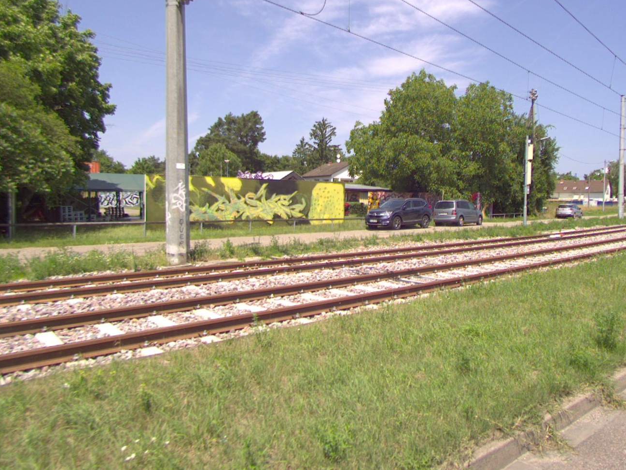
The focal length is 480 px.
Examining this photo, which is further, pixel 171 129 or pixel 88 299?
pixel 171 129

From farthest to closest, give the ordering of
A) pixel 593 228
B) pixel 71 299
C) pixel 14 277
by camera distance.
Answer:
pixel 593 228, pixel 14 277, pixel 71 299

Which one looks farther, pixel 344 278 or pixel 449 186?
pixel 449 186

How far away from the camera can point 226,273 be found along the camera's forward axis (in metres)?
9.32

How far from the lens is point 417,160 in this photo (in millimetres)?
40064

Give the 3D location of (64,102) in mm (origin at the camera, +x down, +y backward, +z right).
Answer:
(-7517, -28218, -14551)

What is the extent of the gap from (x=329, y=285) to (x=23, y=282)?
5671 millimetres

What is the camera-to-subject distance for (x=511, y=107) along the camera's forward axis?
145ft

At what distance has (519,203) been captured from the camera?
148 ft

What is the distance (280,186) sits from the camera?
3211 cm

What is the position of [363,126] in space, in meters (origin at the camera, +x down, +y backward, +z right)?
(-10.57, -47.83, 5.12)

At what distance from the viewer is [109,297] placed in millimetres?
7554

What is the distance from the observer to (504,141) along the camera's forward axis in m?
41.1

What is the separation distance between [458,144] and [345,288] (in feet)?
127

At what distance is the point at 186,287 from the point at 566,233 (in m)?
20.3

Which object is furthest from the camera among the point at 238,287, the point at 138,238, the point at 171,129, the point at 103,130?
the point at 103,130

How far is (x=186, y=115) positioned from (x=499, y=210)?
134ft

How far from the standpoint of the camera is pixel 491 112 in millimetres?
40209

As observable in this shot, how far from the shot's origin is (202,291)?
8.16 m

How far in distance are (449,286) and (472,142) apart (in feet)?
120

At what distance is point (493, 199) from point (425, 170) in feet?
25.1

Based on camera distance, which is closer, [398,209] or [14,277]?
[14,277]

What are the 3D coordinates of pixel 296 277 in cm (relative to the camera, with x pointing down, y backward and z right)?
(82, -959, -32)
